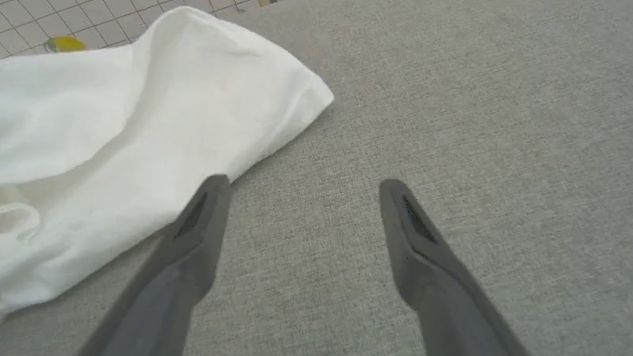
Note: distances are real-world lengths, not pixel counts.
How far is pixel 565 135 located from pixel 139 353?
20.1cm

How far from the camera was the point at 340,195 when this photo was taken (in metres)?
0.186

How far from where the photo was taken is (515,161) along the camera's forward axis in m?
0.185

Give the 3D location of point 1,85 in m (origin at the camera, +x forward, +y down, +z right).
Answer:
(0.172, -0.044, -0.150)

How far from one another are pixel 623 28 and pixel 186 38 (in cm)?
25.2

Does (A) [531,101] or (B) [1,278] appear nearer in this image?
(B) [1,278]

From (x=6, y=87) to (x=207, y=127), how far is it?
0.318 ft

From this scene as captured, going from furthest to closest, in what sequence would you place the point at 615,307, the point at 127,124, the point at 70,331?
1. the point at 127,124
2. the point at 70,331
3. the point at 615,307

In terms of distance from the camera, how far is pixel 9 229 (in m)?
0.168

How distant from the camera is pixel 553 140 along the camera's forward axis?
0.189m

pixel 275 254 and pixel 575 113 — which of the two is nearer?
pixel 275 254

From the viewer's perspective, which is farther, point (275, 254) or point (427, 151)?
point (427, 151)

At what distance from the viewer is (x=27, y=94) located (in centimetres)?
17.5

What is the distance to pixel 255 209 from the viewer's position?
7.42 inches

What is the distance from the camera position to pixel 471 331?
67 mm

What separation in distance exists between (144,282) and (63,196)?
0.454 ft

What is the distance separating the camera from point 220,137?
0.641 ft

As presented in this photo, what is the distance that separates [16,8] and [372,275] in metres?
0.897

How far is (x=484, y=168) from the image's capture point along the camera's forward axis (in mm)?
185

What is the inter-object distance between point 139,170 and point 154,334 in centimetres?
13.7

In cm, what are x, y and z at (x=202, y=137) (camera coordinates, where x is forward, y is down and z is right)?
(19.5, -2.0, -5.8)

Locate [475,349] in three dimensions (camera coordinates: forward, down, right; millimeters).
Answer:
(65, 27, 25)

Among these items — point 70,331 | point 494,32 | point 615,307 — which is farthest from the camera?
point 494,32
